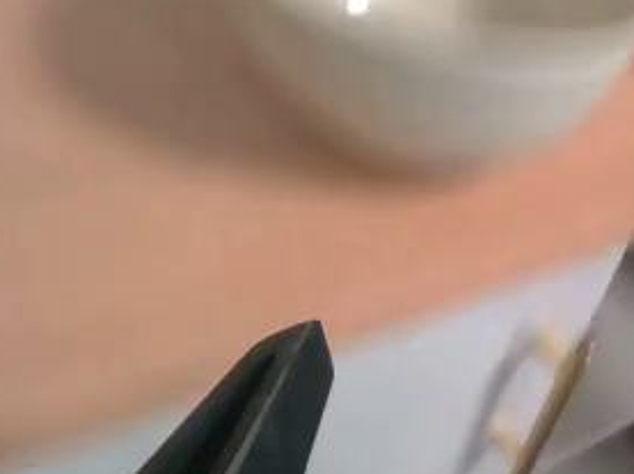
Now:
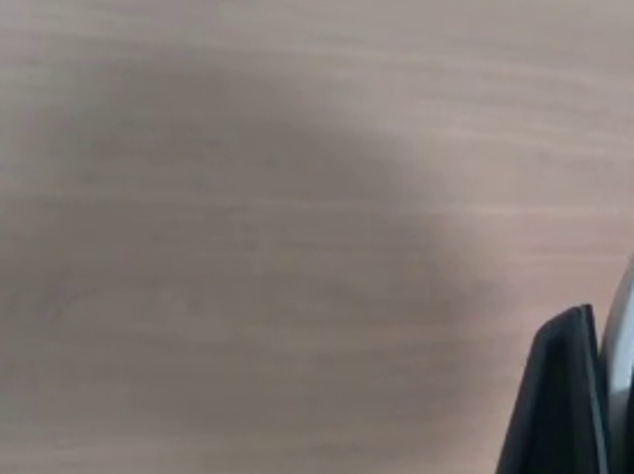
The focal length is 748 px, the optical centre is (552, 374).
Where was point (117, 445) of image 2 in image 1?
out of view
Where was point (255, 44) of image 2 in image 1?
out of view
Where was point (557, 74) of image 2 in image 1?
out of view
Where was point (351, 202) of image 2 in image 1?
[177, 4]
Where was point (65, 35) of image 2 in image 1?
out of view
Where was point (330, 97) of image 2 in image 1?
out of view
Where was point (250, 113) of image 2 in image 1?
out of view
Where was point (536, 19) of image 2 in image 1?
out of view
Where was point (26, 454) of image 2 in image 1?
out of view
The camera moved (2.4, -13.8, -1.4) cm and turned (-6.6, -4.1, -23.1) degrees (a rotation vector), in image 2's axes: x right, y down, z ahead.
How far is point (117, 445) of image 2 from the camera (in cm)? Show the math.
Same point in image 1: out of view, so can't triangulate
Depth by eye: about 20.7 cm
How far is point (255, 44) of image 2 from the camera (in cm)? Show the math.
Same point in image 1: out of view, so can't triangulate
Depth by eye: about 26.8 cm
